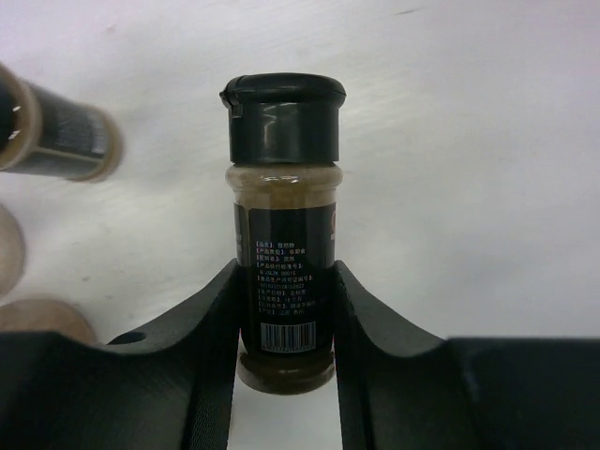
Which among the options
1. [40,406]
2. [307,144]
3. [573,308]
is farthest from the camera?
[573,308]

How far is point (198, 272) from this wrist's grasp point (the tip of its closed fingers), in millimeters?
76

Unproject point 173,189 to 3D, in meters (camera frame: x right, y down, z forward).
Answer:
(-0.073, -0.021, 0.200)

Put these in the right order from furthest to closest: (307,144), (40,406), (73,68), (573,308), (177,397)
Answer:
(573,308) → (73,68) → (307,144) → (177,397) → (40,406)

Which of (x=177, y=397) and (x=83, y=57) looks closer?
(x=177, y=397)

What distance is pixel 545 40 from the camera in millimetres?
212

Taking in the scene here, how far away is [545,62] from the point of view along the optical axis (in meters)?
0.21

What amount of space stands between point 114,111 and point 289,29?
4.11 inches

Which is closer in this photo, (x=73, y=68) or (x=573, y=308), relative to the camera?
(x=73, y=68)

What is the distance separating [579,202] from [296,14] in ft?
0.66

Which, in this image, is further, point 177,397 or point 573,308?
point 573,308

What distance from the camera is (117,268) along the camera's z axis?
0.658 ft

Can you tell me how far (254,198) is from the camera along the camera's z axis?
113 millimetres

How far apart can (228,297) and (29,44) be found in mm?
187

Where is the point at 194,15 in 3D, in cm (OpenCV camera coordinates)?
(-6.0, -11.4, 19.5)

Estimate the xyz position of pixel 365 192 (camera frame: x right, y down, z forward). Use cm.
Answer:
(3.4, -2.0, 20.8)

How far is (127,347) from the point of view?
0.216 ft

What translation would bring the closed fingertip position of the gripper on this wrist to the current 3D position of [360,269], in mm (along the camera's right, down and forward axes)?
(40, 0, 63)

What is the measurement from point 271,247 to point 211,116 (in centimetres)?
11.5

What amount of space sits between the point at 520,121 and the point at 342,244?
0.420 feet

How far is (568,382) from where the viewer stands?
0.03m

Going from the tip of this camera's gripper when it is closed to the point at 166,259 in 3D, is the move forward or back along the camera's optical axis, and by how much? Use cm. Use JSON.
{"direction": "forward", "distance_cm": 5.4}

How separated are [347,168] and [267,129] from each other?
0.10 metres

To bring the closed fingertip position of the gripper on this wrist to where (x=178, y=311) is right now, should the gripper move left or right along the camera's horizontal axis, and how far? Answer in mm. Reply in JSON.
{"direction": "left", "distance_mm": 25}

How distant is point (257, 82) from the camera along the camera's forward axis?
0.11m

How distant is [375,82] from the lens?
0.20m

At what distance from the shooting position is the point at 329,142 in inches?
4.57
